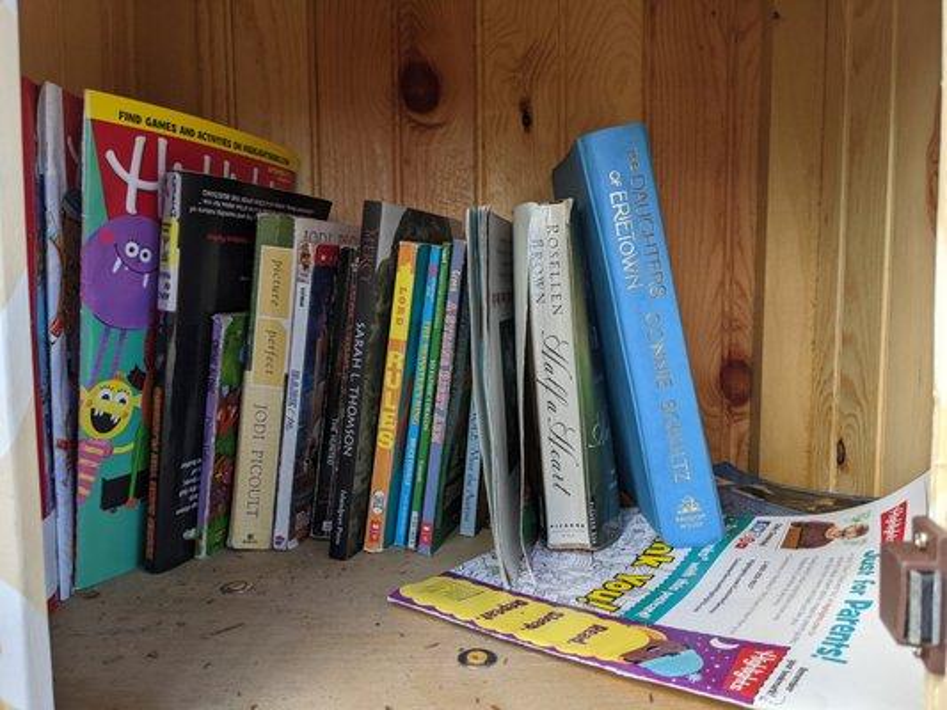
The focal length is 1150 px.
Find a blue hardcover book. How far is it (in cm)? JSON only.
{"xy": [642, 336], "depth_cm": 64.1}
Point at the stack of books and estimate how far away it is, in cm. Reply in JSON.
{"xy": [343, 354], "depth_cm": 68.2}
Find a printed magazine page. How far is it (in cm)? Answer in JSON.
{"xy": [709, 609], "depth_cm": 57.1}
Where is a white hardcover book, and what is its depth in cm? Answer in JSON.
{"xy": [557, 371], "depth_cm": 63.2}
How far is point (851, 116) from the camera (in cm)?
72.8
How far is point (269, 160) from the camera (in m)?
0.744
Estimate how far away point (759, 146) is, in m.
0.794
